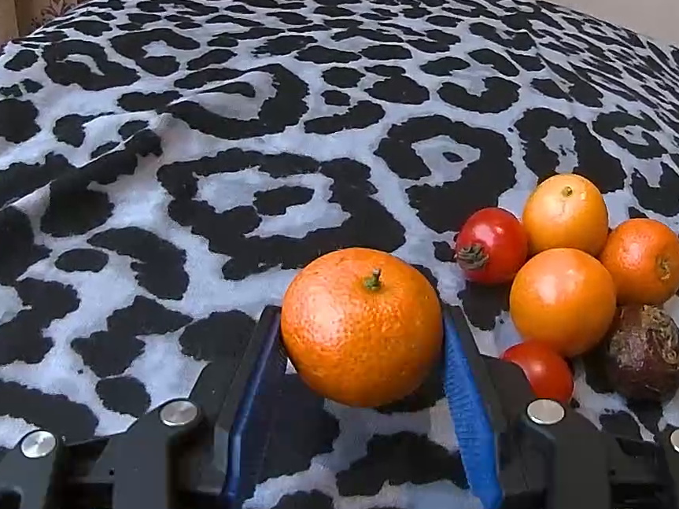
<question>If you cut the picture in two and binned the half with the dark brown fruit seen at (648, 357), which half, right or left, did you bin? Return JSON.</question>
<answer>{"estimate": "right"}</answer>
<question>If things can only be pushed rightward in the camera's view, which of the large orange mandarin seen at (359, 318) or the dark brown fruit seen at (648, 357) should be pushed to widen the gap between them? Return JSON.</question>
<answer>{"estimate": "the dark brown fruit"}</answer>
